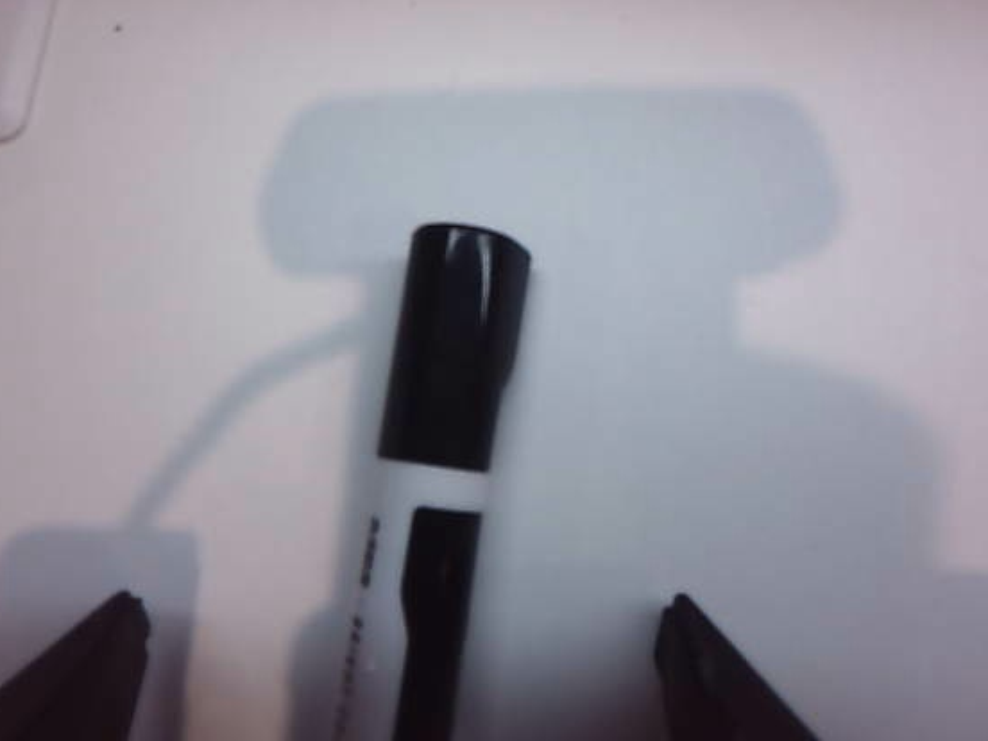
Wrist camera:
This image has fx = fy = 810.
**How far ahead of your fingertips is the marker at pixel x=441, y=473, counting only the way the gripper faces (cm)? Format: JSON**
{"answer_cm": 1.3}

